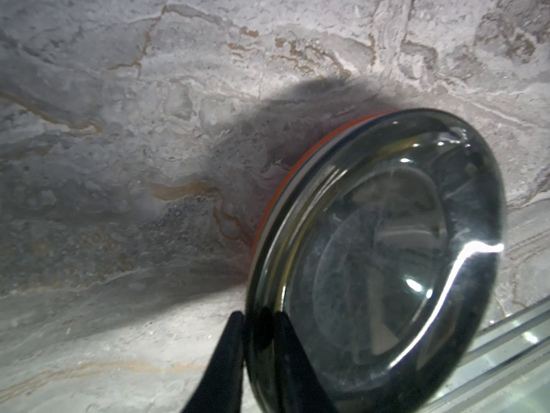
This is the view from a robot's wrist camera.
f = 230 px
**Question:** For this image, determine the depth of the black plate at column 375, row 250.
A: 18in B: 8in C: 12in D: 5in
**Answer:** D

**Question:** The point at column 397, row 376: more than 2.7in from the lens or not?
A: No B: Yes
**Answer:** B

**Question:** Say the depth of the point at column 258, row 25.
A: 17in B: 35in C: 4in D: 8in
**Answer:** C

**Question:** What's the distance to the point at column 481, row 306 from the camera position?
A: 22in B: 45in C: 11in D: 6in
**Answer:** D

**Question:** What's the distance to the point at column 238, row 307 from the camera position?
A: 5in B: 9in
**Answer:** A

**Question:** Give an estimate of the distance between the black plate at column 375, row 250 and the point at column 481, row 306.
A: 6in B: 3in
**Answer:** B

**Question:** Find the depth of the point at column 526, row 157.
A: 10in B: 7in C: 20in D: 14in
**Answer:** B

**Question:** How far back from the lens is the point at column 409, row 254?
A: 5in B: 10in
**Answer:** A

